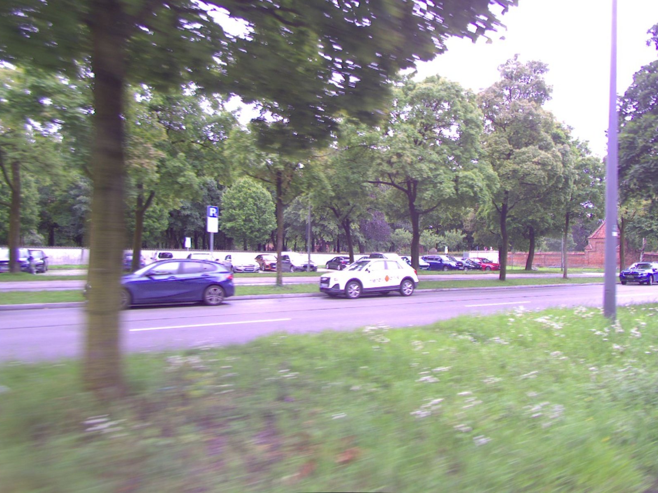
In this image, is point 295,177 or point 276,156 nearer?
point 276,156

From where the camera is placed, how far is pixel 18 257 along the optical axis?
19508mm

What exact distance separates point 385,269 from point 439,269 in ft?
54.3

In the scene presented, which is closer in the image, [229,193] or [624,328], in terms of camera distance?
[624,328]

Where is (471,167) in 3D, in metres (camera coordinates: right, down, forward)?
(7.10, -3.77, 19.95)

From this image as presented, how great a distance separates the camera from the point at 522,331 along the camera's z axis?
6.41 meters

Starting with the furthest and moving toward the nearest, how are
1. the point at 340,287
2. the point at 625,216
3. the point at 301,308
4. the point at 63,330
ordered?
the point at 625,216
the point at 340,287
the point at 301,308
the point at 63,330

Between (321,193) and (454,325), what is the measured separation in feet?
51.7

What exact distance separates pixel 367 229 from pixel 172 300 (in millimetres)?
48157

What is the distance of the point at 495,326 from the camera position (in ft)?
22.7

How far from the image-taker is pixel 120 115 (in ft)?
10.5

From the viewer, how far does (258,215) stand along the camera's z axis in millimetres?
50230

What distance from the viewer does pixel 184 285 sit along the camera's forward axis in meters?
12.6

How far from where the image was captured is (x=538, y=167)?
2052cm

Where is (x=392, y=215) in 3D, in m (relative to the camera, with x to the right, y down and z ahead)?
(5.11, -2.44, 32.60)

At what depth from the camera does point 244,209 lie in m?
46.3

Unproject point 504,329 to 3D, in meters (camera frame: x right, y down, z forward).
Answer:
(2.94, 1.34, 6.65)

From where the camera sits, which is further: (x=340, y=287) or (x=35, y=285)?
(x=35, y=285)

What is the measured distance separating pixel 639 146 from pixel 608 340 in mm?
6123

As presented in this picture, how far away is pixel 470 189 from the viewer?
1802cm

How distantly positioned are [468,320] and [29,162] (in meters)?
21.8

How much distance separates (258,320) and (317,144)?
5.16m

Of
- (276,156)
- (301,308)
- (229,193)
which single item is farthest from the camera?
(229,193)
